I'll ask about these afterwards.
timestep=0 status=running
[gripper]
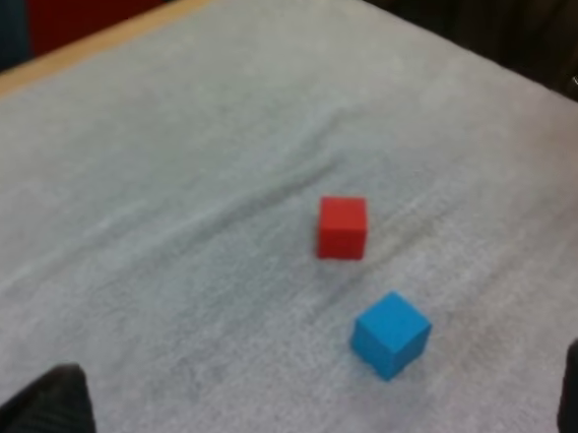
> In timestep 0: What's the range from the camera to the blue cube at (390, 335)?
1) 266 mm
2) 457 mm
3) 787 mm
2
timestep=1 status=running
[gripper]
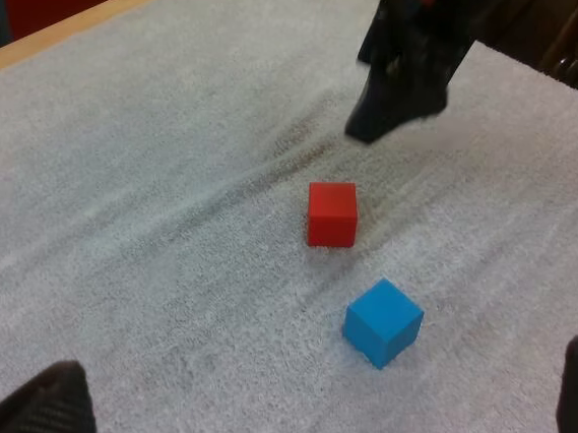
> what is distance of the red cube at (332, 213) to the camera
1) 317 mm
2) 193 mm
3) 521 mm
3
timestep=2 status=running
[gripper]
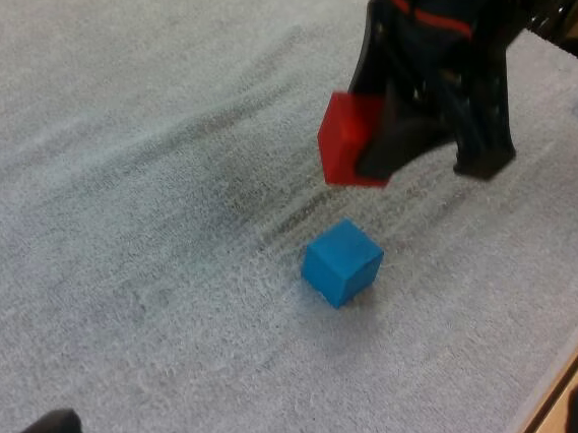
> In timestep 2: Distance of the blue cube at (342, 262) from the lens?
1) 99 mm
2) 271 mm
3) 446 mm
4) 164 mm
3
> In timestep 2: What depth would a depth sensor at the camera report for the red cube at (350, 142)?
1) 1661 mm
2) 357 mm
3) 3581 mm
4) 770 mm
2
